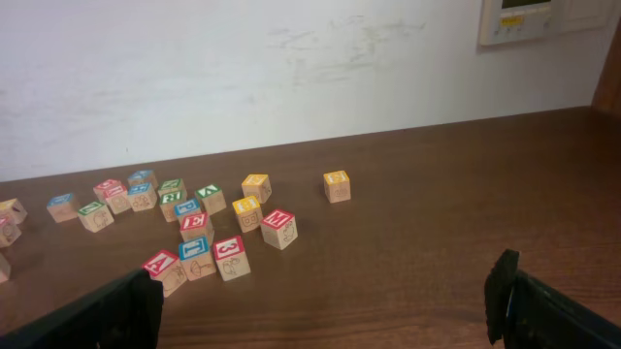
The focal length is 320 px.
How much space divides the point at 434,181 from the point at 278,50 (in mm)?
337

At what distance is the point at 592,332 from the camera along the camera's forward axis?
61mm

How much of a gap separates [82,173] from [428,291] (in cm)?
67.0

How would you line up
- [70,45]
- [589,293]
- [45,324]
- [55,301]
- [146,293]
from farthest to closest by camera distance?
1. [70,45]
2. [55,301]
3. [589,293]
4. [146,293]
5. [45,324]

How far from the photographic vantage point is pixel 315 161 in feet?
1.816

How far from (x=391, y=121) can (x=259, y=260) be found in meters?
0.402

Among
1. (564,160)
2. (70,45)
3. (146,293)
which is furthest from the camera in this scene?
(70,45)

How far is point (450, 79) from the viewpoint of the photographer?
58.6 centimetres

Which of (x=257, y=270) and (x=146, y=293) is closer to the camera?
(x=146, y=293)

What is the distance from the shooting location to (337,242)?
364 mm

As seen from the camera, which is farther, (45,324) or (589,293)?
(589,293)

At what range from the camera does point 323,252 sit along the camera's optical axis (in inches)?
13.91

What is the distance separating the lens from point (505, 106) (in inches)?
24.35

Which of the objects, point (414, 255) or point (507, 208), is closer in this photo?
point (414, 255)

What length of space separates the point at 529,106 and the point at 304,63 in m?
0.456

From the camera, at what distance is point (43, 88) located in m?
0.558

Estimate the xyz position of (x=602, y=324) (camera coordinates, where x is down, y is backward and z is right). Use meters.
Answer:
(0.030, -0.062, 0.059)

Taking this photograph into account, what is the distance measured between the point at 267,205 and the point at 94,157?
16.56 inches

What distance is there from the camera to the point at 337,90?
1.925 feet

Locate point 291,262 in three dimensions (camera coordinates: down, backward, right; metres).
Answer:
(0.097, -0.346, -0.018)

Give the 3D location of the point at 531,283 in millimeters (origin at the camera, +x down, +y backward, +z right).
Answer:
(27, -78, 56)

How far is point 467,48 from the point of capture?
560 millimetres

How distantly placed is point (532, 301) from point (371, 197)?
0.361m
